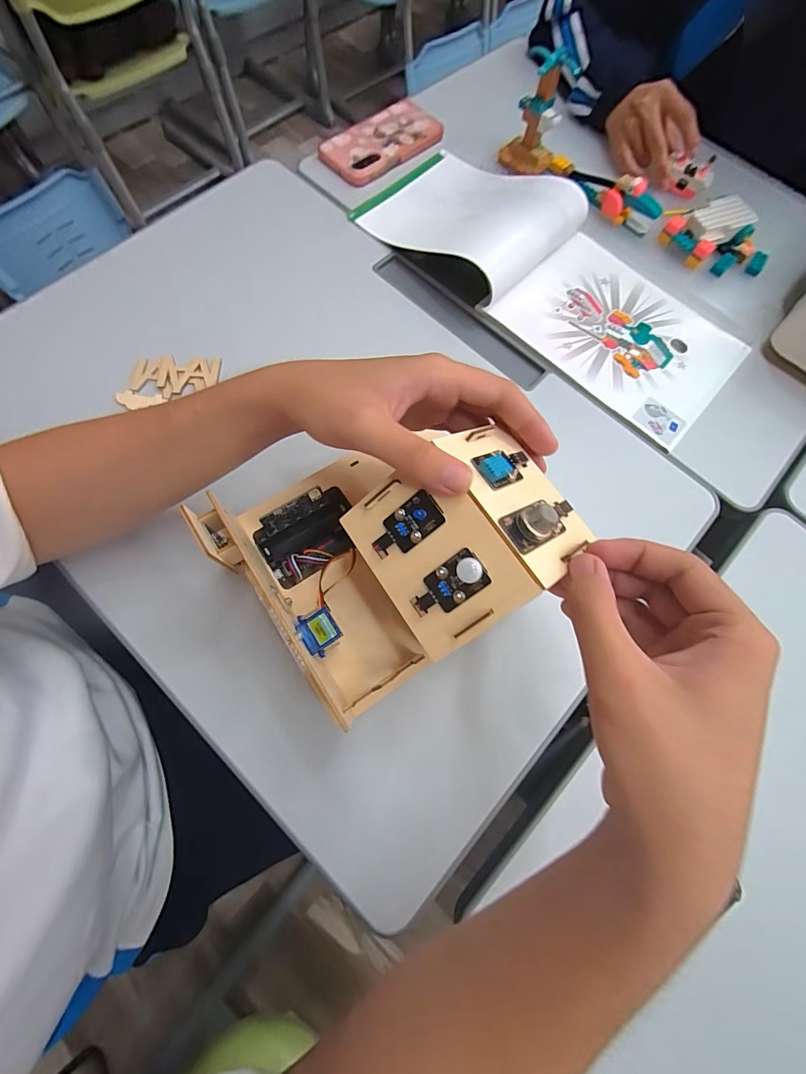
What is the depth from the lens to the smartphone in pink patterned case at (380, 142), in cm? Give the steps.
Edge pixels: (331, 170), (430, 115)
True size across the view ~ 15.0 cm
Size in pixels = sqrt((430 - 331)**2 + (170 - 115)**2) = 113 px
Focal length ~ 400 px
Distance = focal length * true size / size in pixels = 400 * 15.0 / 113 = 53.1 cm
